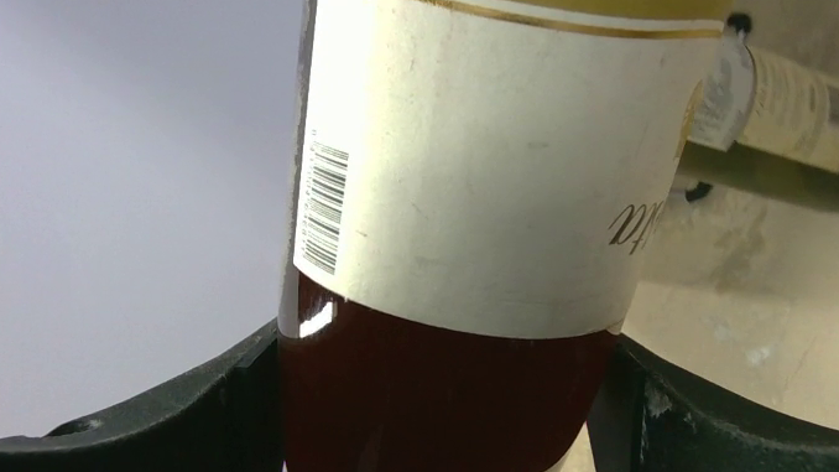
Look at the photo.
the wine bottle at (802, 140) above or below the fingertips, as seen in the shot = above
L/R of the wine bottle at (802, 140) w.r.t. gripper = right
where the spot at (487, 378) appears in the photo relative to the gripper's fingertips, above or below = below
